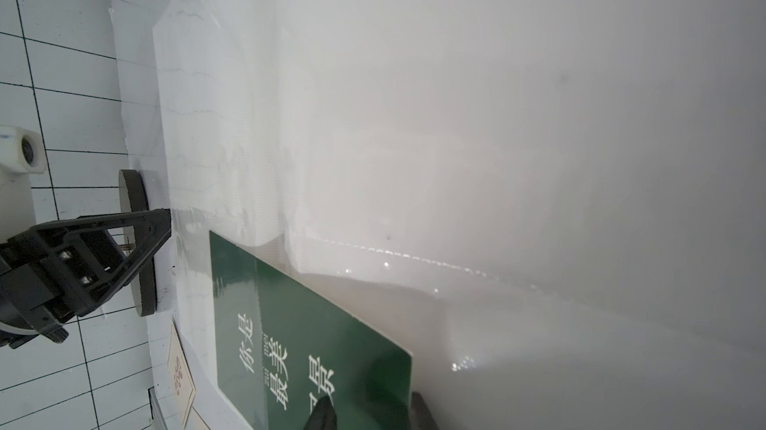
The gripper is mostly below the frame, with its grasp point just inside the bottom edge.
Prompt: With respect to the gripper, is the green card located on the left or on the right?
Response: Left

Prompt: Estimate how much forward motion is left before the fingertips draw even with the green card. In centimeters, please.
Response: 3.5 cm

